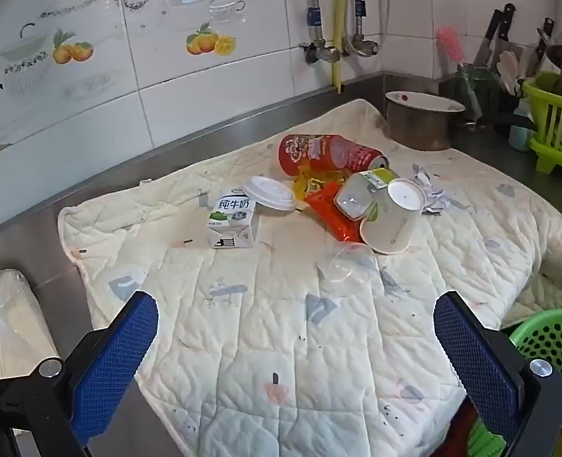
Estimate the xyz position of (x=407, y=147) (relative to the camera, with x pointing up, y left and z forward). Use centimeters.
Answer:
(17.2, -27.4, 68.9)

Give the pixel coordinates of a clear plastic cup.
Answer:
[343,264]

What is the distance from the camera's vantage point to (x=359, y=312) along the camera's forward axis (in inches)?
14.70

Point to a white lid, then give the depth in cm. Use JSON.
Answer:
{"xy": [272, 193], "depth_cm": 52.0}

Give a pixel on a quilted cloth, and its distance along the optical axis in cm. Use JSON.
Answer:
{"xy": [293, 339], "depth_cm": 35.7}

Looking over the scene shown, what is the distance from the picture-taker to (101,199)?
1.571ft

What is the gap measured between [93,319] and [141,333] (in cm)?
35.5

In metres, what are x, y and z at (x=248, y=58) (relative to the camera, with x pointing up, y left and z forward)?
(0.319, 0.064, 0.588)

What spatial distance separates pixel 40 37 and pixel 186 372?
483mm

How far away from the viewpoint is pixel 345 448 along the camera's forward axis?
0.820 ft

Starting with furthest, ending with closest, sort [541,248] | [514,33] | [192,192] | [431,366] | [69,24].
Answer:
[514,33], [192,192], [541,248], [69,24], [431,366]

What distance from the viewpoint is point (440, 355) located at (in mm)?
309

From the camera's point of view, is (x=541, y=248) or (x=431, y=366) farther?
(x=541, y=248)

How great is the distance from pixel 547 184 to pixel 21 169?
936 millimetres

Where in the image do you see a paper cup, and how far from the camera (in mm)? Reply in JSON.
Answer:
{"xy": [393, 219], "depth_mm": 400}

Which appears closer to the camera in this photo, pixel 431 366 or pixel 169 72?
pixel 431 366

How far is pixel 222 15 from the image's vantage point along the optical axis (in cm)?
51.2

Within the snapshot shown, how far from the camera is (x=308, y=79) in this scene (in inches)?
27.69

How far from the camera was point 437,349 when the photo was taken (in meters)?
0.315

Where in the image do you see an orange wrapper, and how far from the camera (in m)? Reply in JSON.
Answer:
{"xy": [331, 208], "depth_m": 0.473}

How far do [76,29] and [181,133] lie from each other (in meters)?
0.264

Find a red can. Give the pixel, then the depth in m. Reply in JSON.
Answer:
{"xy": [329, 155], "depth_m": 0.529}

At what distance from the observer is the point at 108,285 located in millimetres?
425
